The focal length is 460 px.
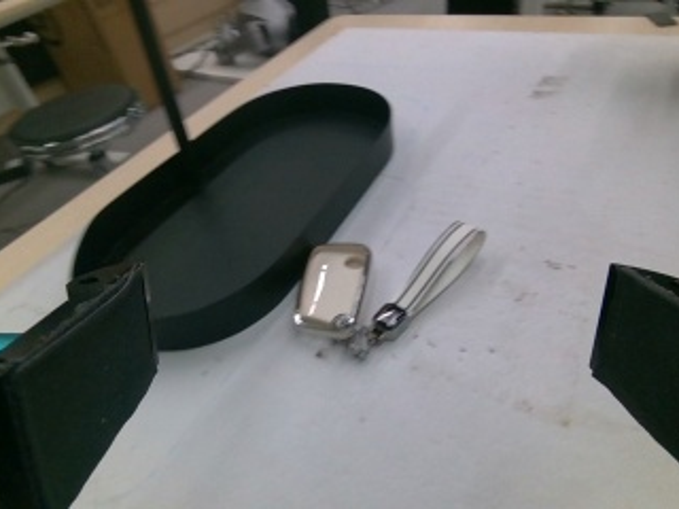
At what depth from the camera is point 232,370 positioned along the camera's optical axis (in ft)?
0.814

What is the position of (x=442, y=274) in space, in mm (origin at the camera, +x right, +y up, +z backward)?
(59, -12, -266)

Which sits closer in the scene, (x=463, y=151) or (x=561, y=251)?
(x=561, y=251)

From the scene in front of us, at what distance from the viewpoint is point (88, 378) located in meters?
0.065

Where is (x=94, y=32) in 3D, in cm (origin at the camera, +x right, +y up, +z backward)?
(-101.2, 91.6, -186.0)

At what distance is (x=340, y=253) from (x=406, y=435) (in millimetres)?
114

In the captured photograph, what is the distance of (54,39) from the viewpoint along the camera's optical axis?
6.499 feet

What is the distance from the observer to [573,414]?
208 mm

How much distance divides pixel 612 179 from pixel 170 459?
32.8 cm

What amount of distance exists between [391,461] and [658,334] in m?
0.149

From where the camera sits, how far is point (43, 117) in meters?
1.068

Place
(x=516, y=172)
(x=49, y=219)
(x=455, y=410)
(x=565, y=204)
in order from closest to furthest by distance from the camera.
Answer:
(x=455, y=410), (x=565, y=204), (x=516, y=172), (x=49, y=219)

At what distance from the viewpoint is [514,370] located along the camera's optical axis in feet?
0.746

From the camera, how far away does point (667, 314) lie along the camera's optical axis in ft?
0.252

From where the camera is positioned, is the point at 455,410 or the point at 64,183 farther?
the point at 64,183

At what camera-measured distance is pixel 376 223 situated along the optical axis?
32.3 cm

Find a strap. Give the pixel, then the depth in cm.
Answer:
(438, 266), 26.3 cm

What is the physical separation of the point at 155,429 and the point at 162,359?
0.043 metres
